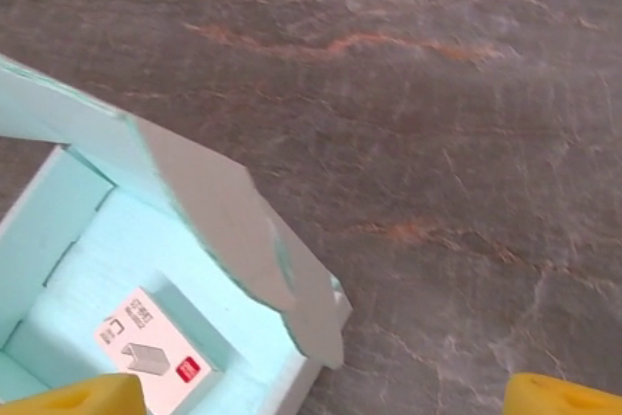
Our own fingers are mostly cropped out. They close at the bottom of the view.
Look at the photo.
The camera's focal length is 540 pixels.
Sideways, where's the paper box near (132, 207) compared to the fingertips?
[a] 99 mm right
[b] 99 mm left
[b]
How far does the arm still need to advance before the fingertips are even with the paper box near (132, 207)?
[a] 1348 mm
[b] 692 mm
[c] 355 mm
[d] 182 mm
[d]
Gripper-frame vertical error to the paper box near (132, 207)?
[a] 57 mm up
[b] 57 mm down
[b]
